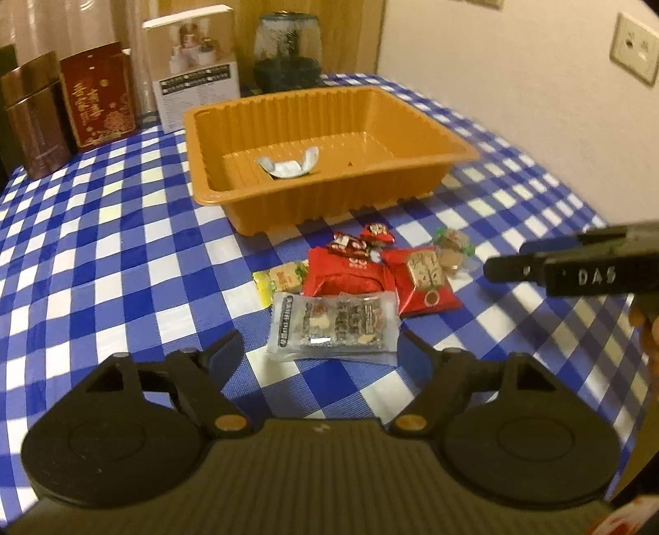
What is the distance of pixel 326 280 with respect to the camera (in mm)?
207

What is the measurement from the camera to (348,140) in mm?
395

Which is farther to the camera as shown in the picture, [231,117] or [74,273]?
[231,117]

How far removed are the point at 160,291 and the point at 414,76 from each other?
26.04 inches

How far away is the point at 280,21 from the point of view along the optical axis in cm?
38.9

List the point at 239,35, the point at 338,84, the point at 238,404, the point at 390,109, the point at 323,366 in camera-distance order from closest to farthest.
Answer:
the point at 238,404
the point at 323,366
the point at 390,109
the point at 239,35
the point at 338,84

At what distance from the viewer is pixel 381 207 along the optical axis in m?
0.299

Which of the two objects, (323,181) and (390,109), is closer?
(323,181)

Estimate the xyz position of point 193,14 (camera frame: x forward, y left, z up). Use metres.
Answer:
(0.310, 0.186, 0.359)

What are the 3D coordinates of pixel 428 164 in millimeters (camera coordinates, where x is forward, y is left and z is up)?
(250, -94, 84)

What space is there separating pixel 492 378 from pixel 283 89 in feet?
1.761

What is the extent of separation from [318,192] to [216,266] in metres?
0.102

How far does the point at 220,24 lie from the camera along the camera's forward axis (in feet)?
1.067

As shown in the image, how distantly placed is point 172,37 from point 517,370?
1.615 feet

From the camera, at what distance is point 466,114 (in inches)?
20.13

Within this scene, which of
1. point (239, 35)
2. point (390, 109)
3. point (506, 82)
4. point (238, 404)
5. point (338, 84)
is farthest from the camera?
point (338, 84)

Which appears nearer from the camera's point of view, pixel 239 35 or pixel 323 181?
pixel 323 181

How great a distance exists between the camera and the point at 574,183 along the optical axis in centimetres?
36.7

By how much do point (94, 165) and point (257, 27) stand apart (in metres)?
0.393

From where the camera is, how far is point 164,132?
408mm

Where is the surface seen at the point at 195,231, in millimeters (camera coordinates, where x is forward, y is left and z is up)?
(267, 116, 26)

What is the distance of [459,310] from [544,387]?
158 millimetres

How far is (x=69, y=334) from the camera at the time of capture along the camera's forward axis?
0.583 ft
